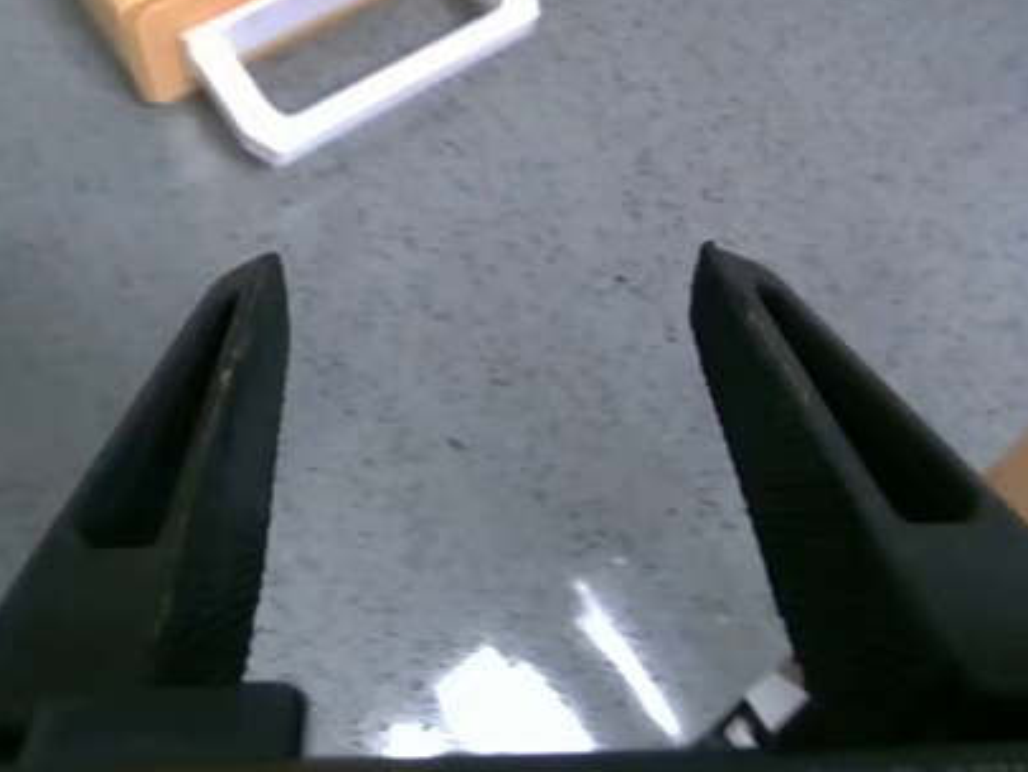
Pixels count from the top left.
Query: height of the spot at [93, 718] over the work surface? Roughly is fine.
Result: Its height is 28 cm.
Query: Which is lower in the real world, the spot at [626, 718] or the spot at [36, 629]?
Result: It's the spot at [626, 718].
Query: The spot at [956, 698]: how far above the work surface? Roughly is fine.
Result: It's 28 cm up.
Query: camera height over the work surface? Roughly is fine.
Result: The camera is at 35 cm.
